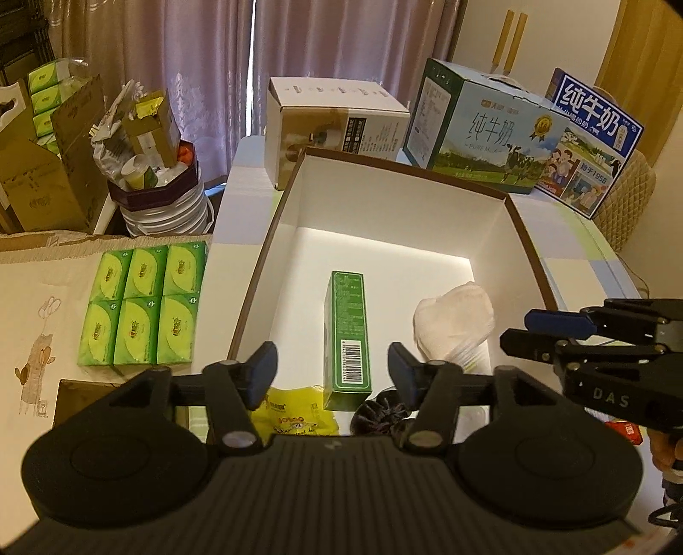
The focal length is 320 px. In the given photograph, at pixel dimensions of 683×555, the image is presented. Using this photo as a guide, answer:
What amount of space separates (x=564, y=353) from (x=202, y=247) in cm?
58.6

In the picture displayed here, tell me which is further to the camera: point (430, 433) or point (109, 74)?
point (109, 74)

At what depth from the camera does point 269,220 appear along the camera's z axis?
1.275 feet

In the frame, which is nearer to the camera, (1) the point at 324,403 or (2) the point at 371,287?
(1) the point at 324,403

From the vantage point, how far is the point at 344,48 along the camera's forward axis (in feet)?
3.536

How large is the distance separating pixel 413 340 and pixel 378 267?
0.316 feet

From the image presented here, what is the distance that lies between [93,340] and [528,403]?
570 mm

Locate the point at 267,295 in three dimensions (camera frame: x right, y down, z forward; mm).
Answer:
(-52, 20, 245)

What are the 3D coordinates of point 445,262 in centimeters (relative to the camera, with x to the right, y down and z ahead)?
(14.2, -0.9, 38.6)

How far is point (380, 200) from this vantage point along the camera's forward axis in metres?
0.344

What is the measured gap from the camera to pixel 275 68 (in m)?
1.088

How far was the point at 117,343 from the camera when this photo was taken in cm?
41.5

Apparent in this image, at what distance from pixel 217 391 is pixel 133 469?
0.123 feet

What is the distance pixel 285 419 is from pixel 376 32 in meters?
1.334

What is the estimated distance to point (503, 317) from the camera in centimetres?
29.3

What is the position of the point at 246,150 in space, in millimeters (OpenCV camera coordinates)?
(-145, -198, 487)

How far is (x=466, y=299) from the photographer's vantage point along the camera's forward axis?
0.942 feet

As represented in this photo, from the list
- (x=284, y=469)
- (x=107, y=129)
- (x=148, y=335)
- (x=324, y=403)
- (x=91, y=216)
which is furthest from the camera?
(x=91, y=216)

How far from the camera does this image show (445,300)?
0.986 ft

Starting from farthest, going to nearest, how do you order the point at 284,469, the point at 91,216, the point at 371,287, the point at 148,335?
the point at 91,216 > the point at 148,335 > the point at 371,287 > the point at 284,469

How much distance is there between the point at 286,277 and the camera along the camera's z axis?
13.13 inches

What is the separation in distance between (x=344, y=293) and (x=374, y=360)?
75 millimetres

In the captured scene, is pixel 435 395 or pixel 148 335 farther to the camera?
pixel 148 335
